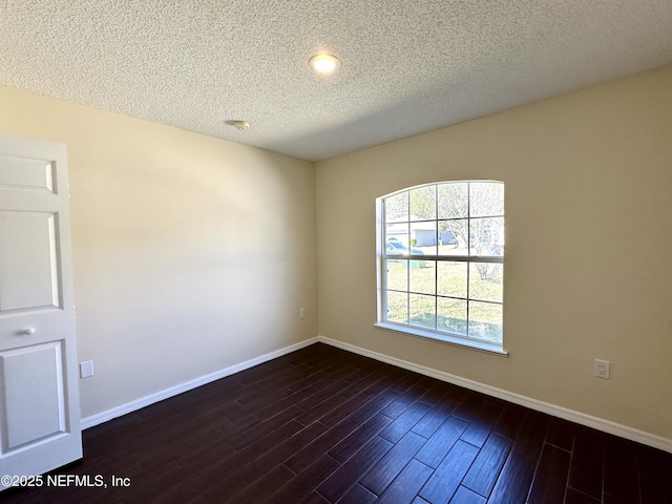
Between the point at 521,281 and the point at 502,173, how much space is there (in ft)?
3.00

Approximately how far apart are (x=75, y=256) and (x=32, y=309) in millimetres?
558

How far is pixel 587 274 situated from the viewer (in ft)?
6.91

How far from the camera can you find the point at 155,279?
2.58 meters

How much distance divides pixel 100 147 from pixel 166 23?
4.51 feet

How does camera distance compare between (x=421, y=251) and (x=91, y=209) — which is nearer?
(x=91, y=209)

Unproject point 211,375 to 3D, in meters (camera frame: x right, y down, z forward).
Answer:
(-1.25, 1.24, 2.93)

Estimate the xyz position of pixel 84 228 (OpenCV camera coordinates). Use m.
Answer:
(-1.91, -0.18, 2.21)

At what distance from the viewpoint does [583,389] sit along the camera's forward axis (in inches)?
84.0

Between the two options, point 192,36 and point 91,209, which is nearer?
point 192,36

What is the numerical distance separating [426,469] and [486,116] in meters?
2.70

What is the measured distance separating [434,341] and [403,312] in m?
0.48

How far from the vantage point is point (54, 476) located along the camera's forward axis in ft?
5.76

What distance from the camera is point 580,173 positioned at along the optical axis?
2.11 m

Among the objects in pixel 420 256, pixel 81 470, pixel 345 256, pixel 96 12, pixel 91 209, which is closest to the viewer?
pixel 96 12

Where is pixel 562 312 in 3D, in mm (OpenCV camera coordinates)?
(1719, 459, 2219)

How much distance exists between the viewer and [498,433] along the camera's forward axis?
2066 mm

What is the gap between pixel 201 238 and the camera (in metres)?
2.87

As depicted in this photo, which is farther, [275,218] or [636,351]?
[275,218]

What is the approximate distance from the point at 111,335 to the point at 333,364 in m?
2.08

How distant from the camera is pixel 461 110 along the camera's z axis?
2422 mm

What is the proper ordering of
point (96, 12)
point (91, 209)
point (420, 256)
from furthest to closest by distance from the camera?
point (420, 256) → point (91, 209) → point (96, 12)

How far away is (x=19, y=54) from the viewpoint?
160 cm
